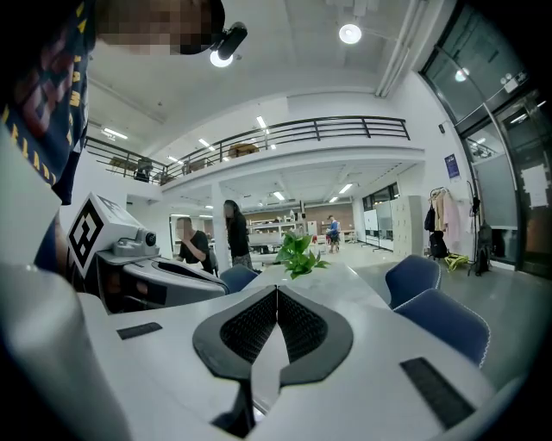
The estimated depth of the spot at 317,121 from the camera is 8.7ft.
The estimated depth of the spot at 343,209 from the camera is 18.9ft.
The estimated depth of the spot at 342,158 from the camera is 8.0ft.
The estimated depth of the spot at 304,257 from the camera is 2.1ft.
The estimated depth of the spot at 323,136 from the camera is 8.7ft.
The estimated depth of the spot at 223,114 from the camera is 10.7ft.
